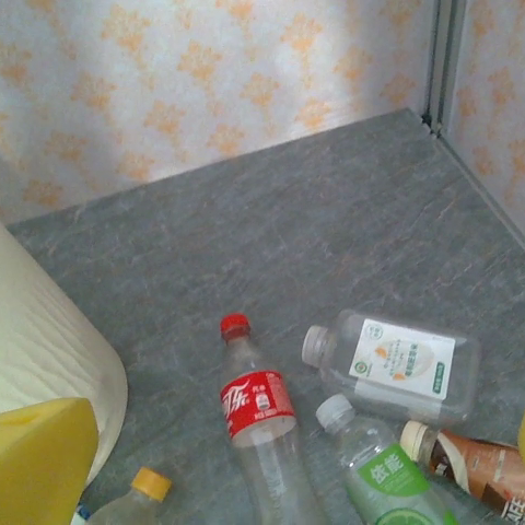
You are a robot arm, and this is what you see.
**Tell me how much farther the gripper must advance to line up with the brown bottle near (489, 469). In mm, please.**
Approx. 158 millimeters.

**How far ahead along the tool axis is the red-capped bottle near (260, 416) from the TCP? In mm, please.**
Approx. 204 millimeters.

**Which way is the red-capped bottle near (260, 416), left or right of the gripper jaws?**
Left.

